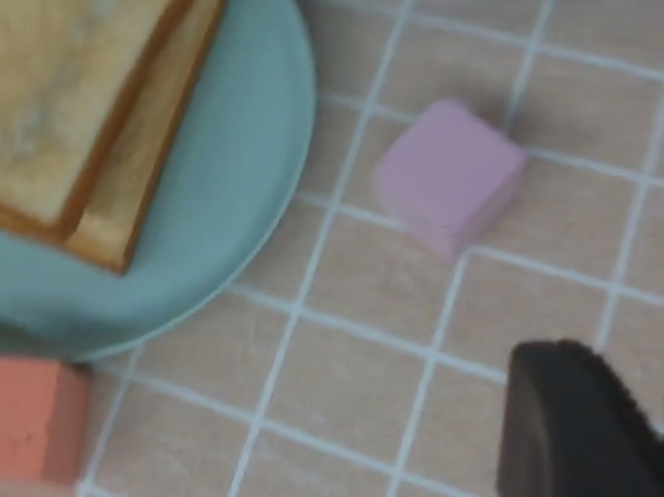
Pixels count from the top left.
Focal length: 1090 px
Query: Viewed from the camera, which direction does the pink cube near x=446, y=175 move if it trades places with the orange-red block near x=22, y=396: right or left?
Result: Left
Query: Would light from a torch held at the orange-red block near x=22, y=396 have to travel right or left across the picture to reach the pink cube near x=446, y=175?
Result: Right
